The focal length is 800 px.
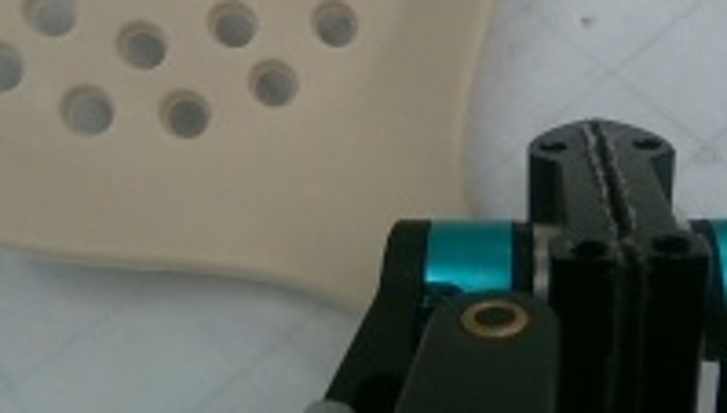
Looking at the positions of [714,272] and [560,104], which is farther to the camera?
[560,104]

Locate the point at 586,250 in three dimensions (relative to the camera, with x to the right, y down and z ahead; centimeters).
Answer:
(2.1, 0.4, 7.1)

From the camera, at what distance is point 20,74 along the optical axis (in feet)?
0.39

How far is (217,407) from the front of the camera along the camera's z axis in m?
0.11

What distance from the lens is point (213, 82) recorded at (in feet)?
0.35

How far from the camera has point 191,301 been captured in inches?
4.57

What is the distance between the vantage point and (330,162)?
106 mm

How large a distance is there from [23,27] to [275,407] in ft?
0.20

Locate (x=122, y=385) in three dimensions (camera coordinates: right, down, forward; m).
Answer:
(-0.030, 0.023, 0.112)

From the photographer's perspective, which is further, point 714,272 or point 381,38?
point 381,38

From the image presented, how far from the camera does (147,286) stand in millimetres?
118

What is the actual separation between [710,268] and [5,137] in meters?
0.09

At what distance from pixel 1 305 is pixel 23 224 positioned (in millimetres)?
19

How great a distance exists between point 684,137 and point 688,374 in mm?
54

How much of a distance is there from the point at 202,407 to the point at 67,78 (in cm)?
4.5

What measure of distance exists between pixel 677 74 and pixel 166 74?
0.07 meters

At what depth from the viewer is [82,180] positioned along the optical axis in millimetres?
108

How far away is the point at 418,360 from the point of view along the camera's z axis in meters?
0.06

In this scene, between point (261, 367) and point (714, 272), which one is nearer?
point (714, 272)

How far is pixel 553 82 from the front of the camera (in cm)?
12.3

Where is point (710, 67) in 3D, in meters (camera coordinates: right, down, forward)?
(0.055, -0.022, 0.119)
